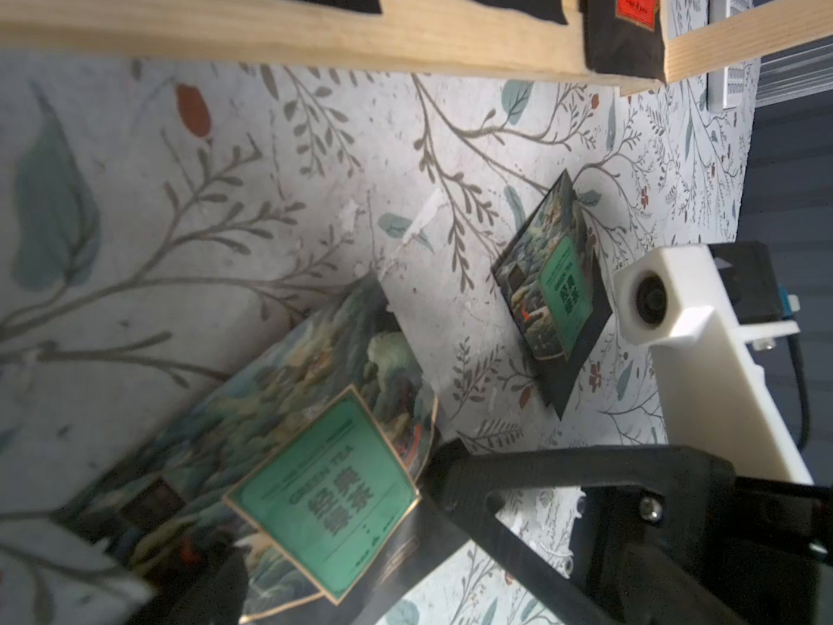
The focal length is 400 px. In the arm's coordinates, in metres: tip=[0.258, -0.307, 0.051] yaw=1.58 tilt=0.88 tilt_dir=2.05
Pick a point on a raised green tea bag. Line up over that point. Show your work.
Raised green tea bag: pixel (313, 497)
Spot straight below the gripper: (351, 519)
Offset right in the picture ≈ -0.012 m
Offset up in the picture ≈ 0.010 m
Picture right, in the arm's axes = (cos(yaw), sin(yaw)) = (cos(1.58), sin(1.58)) = (-0.009, 1.000)
Picture up, in the arm's axes = (-sin(yaw), cos(yaw)) = (-1.000, -0.009)
Move = offset right × picture right + offset up × picture up = -0.012 × (-0.009, 1.000) + 0.010 × (-1.000, -0.009) = (-0.010, -0.012) m
New position = tip + move = (0.258, -0.307) + (-0.010, -0.012) = (0.248, -0.319) m
Distance to move = √((-0.010)² + (-0.012)²) = 0.016 m
Lined up before the move (within 0.02 m)? 0.016 < 0.02, so yes
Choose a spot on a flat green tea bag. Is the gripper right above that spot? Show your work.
Flat green tea bag: pixel (552, 294)
Spot straight below the gripper: (351, 519)
Offset right in the picture ≈ 0.113 m
Offset up in the picture ≈ 0.060 m
Picture right, in the arm's axes = (cos(yaw), sin(yaw)) = (cos(1.58), sin(1.58)) = (-0.009, 1.000)
Picture up, in the arm's axes = (-sin(yaw), cos(yaw)) = (-1.000, -0.009)
Move = offset right × picture right + offset up × picture up = 0.113 × (-0.009, 1.000) + 0.060 × (-1.000, -0.009) = (-0.061, 0.112) m
New position = tip + move = (0.258, -0.307) + (-0.061, 0.112) = (0.197, -0.195) m
Distance to move = √((-0.061)² + 0.112²) = 0.128 m
Lined up (within 0.02 m)? 0.128 ≥ 0.02, so no
